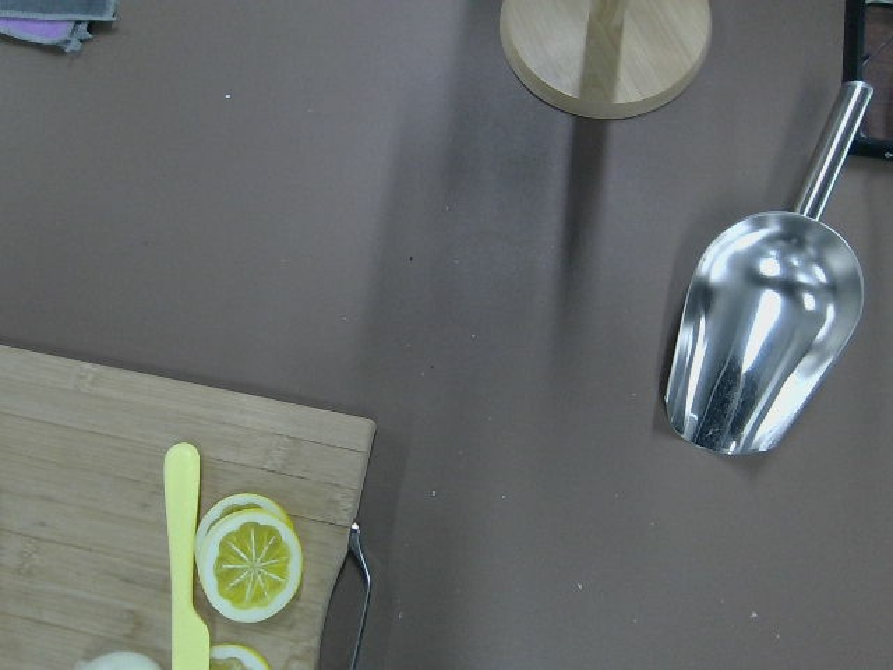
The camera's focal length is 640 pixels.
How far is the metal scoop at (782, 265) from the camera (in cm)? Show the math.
Real size ≈ 9.0 cm
Edges: (729, 229), (859, 318)
Apparent size = √((859 − 729)² + (318 − 229)²) = 158 px
Distance from the camera = focal length × real size / apparent size = 640 × 9.0 / 158 = 36.5 cm
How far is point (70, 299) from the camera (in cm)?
43.8
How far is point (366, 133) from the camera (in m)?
0.458
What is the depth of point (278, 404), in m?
0.401
